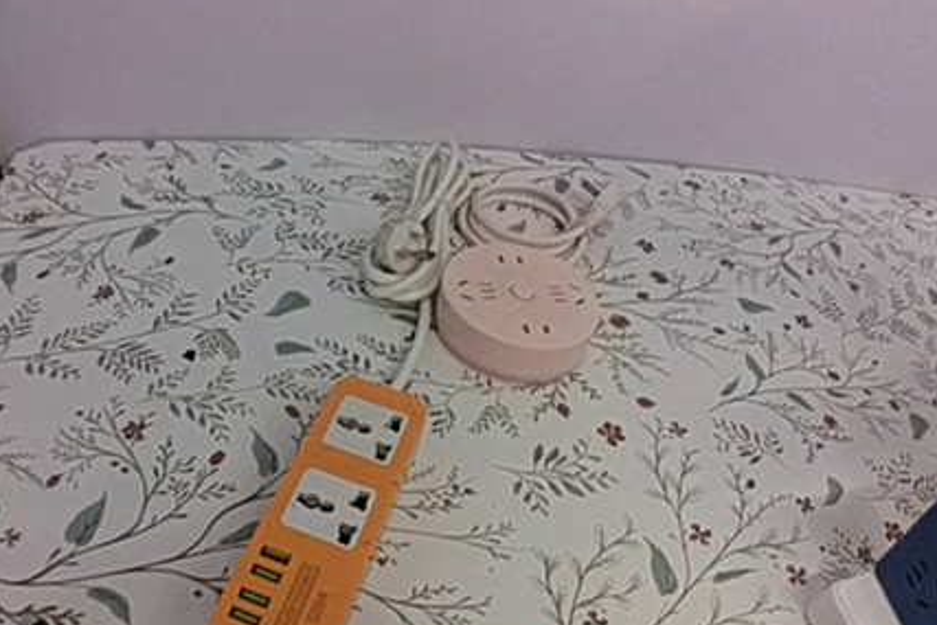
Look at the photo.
> If this photo were rotated 180 degrees, which side of the orange power strip would the pink round socket be on: right or left?
A: left B: right
A
> A curtain drawn sideways across the camera's view hides the orange power strip sooner than the pink round socket. Was it drawn from the left or right?
A: left B: right
A
> Sorting the pink round socket and the orange power strip by pixel row counted from the top, smallest first, which ends up first in the list: the orange power strip or the pink round socket?
A: the orange power strip B: the pink round socket
B
> Suppose a leash fixed at the camera lets a toy go as far as the orange power strip at most. Could the toy get to the pink round socket?
A: no B: yes
A
> Does `assert z(the pink round socket) <= z(the orange power strip)` pass, with z the distance along the camera's optical axis?
A: no B: yes
A
